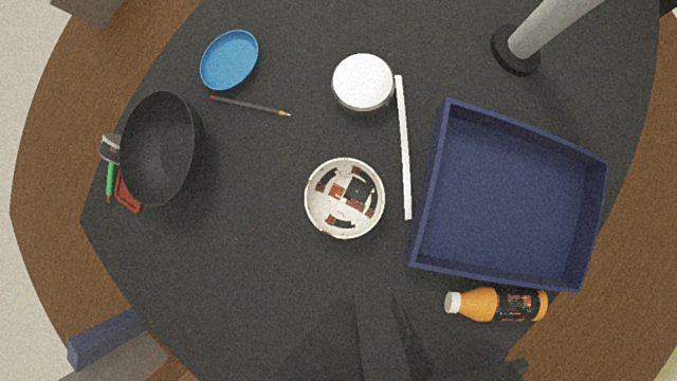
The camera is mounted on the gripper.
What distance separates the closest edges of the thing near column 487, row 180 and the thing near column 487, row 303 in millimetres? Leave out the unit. 9
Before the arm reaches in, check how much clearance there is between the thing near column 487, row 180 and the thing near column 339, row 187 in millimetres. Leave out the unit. 47
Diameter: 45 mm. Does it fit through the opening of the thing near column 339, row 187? Yes.
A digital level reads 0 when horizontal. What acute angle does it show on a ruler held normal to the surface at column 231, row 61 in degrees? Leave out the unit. 90
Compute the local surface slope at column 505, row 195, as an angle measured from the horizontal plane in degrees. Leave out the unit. 0
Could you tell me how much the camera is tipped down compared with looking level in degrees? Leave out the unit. 83
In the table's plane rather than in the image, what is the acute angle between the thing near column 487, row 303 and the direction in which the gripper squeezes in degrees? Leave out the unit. 9
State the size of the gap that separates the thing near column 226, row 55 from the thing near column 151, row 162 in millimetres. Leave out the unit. 42
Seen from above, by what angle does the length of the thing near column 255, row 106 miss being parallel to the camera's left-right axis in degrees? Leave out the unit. 17
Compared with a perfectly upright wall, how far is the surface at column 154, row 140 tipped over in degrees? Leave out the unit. 53
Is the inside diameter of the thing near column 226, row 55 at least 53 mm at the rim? Yes.
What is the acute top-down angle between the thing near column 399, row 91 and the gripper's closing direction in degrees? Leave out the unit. 88
